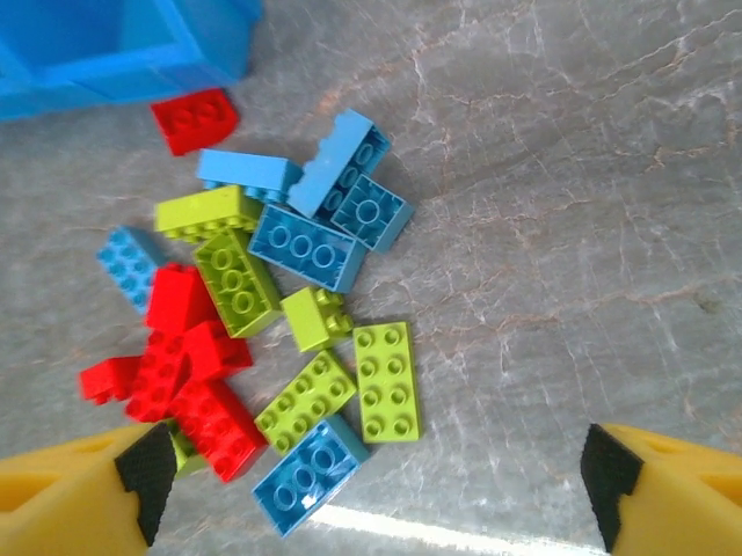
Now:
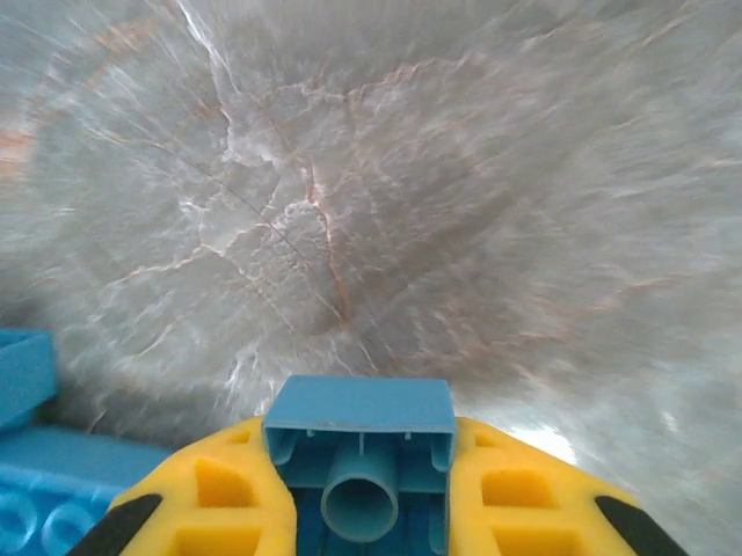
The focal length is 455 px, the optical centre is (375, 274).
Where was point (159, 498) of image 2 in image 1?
on the gripper
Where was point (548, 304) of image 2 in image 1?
[535, 202]
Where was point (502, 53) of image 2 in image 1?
[538, 95]
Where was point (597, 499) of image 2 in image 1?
on the gripper
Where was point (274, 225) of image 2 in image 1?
[424, 148]
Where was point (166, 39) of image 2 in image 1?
[404, 70]
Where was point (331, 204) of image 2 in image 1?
[451, 144]
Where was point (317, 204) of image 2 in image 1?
[445, 143]
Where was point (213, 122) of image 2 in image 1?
[413, 104]
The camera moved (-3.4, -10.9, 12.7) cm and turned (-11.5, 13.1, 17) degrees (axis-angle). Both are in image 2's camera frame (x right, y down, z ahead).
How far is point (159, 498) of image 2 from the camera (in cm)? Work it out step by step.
Match in image 1: it moves with the camera, so can't triangulate
Estimated depth ≈ 6.2 cm
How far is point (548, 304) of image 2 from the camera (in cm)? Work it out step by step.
Match in image 1: (535, 202)
Lens distortion: small
With the camera's turn undone = (535, 202) rotated by (11.5, -13.1, -17) degrees = (391, 81)
Parallax in y = 81 − 304 = -223 px
Pixels from centre = 81 − 274 = -193 px
Depth = (focal length × move down − pixels from centre × move ahead) / parallax = (455 × (-10.9) − (-193) × 12.7) / (-223) = (-4959.5 − (-2451.1)) / (-223) = -2508.4 / (-223) = 11.2 cm
